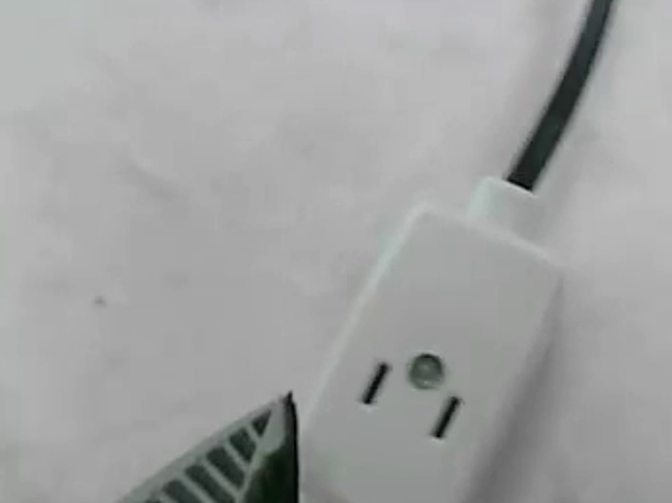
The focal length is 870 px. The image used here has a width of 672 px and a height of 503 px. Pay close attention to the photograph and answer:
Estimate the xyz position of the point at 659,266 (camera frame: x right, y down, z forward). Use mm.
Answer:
(55, 2, 148)

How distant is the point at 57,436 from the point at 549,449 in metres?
0.092

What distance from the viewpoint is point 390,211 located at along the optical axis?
160 mm

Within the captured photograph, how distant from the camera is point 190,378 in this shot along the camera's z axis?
0.163 meters

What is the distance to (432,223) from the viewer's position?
137mm

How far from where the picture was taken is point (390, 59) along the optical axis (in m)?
0.164

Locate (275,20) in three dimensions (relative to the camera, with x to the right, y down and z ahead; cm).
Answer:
(-1.2, -4.5, 17.0)

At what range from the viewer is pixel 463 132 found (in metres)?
0.159

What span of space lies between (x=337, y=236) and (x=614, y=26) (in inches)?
2.44

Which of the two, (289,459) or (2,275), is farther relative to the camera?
(2,275)

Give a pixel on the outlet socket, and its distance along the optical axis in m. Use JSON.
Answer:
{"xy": [432, 376], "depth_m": 0.134}

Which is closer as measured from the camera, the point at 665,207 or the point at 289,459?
the point at 289,459

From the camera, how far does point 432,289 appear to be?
0.443 feet

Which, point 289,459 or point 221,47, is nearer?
point 289,459

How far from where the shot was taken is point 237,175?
16.7 cm

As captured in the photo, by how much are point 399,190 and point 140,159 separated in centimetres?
5.2

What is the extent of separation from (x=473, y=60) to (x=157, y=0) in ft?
0.212

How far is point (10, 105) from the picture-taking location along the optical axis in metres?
0.180
